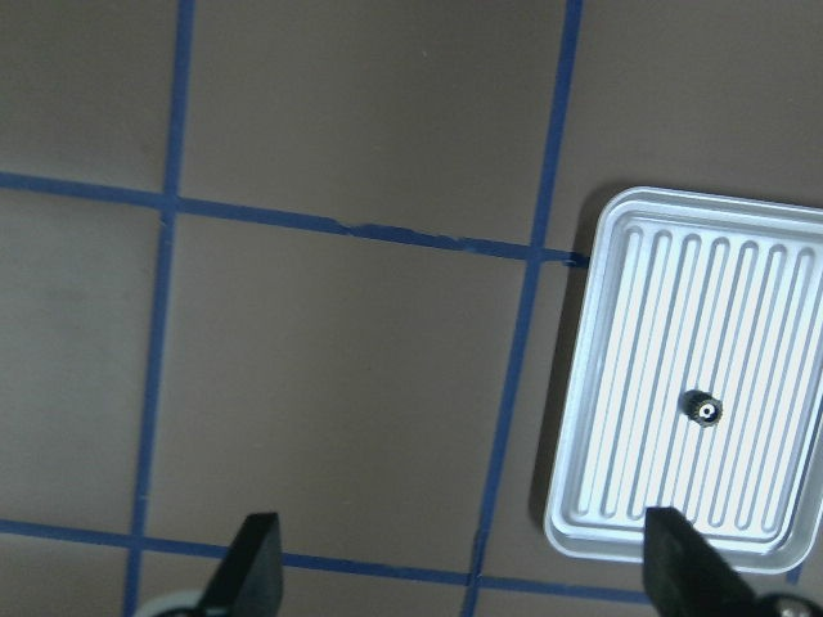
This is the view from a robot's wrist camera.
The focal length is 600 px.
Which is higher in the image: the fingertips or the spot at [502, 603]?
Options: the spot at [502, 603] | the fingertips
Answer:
the fingertips
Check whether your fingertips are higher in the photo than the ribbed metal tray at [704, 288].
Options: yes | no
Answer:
no
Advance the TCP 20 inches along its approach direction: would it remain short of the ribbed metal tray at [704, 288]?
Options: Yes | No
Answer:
No
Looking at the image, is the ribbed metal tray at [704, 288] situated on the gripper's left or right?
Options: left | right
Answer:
right
